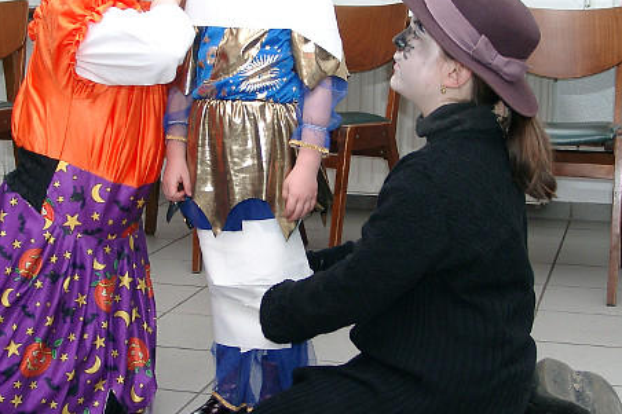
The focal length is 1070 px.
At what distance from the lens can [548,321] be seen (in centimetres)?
291

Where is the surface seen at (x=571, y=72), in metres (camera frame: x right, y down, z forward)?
(0.87, -0.45, 3.65)

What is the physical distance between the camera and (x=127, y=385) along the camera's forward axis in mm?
2056

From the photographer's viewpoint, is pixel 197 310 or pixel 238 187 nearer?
pixel 238 187

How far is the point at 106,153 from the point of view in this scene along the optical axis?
1.99 metres

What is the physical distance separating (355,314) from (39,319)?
24.1 inches

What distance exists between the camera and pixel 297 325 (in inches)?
70.3

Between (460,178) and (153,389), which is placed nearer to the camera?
(460,178)

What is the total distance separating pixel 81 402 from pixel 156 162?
1.56ft

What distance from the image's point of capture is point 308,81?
77.5 inches

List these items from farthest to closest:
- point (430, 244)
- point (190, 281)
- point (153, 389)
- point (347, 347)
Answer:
point (190, 281) > point (347, 347) > point (153, 389) > point (430, 244)

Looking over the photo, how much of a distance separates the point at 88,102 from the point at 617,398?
3.78 ft

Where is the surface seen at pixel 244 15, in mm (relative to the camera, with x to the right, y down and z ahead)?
(-123, -354, 1966)

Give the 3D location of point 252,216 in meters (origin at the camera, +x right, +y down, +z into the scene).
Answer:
(-0.11, 0.02, 1.98)

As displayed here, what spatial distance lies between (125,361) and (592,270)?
1912 mm

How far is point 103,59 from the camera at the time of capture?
6.22ft

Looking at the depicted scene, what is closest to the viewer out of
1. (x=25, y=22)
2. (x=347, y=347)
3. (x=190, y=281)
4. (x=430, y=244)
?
(x=430, y=244)

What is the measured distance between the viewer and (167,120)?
6.82 feet

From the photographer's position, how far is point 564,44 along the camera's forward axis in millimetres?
3646

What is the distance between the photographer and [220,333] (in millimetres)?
2025

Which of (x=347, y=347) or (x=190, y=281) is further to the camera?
(x=190, y=281)

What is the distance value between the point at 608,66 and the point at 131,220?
2.09 m

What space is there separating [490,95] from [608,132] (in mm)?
1526
